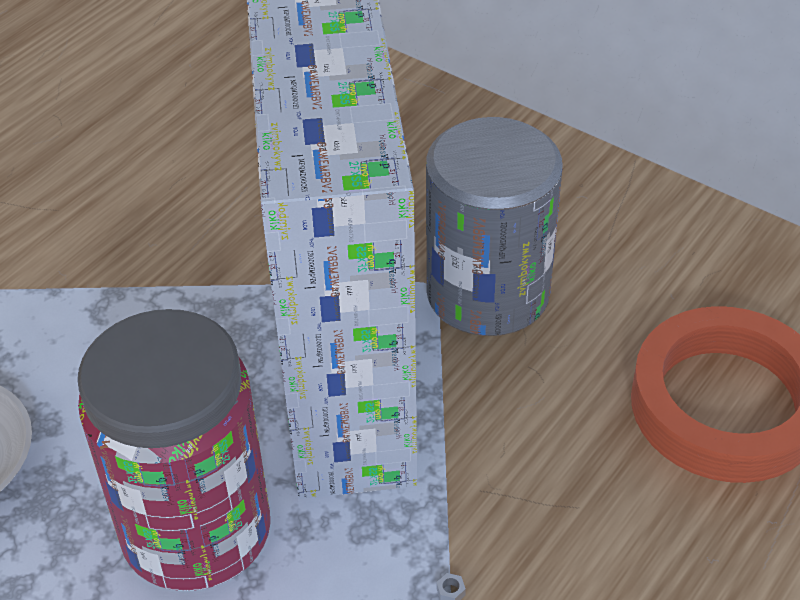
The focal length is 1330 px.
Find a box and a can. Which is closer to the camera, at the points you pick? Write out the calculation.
Box: at (337, 241), depth ~ 56.9 cm
Can: at (491, 224), depth ~ 70.9 cm
Compare the depths: 56.9 < 70.9
Answer: box
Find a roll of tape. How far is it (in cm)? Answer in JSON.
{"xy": [699, 438], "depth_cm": 70.0}
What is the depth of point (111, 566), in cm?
68.0
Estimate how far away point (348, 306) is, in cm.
59.9
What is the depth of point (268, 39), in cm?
62.3
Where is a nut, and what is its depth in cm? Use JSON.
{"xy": [450, 581], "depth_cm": 66.7}
